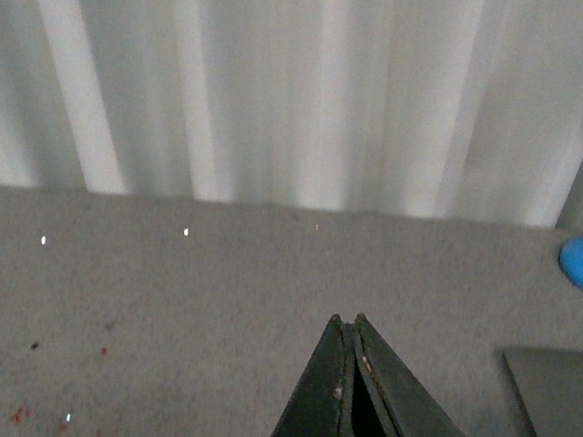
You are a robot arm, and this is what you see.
Which is closer to the camera if you compare the spot at x=55, y=149 and the spot at x=419, y=69? Format: JSON
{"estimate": "spot at x=419, y=69"}
Measure the spot at x=275, y=301 to the spot at x=419, y=69, straight line. [inches] Format: JSON
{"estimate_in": 12.2}
Okay, the spot at x=126, y=390 versus the spot at x=483, y=260: which one's closer to the camera? Format: JSON
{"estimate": "spot at x=126, y=390"}
Where along the depth axis is the spot at x=275, y=301, counting from the camera in inches? Format: JSON
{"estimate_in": 18.8}
